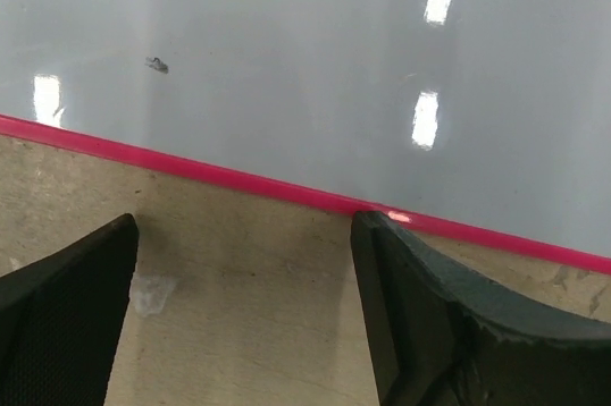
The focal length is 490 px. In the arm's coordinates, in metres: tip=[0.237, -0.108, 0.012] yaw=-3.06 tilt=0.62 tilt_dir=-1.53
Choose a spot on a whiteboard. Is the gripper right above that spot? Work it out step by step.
Whiteboard: at (467, 61)
Going straight down, the gripper lands at: (253, 216)
Gap right in the picture ≈ 0.064 m
Gap up in the picture ≈ 0.049 m
Picture right, in the arm's axes = (cos(yaw), sin(yaw)) = (cos(-3.06), sin(-3.06)) = (-0.997, -0.082)
Picture up, in the arm's axes = (-sin(yaw), cos(yaw)) = (0.082, -0.997)
Move = gap right · picture right + gap up · picture up = 0.064 · (-0.997, -0.082) + 0.049 · (0.082, -0.997) = (-0.060, -0.054) m
Target = tip + move = (0.237, -0.108) + (-0.060, -0.054) = (0.177, -0.162) m
Distance to move = √((-0.060)² + (-0.054)²) = 0.081 m
Lined up (within 0.02 m)? 0.081 ≥ 0.02, so no
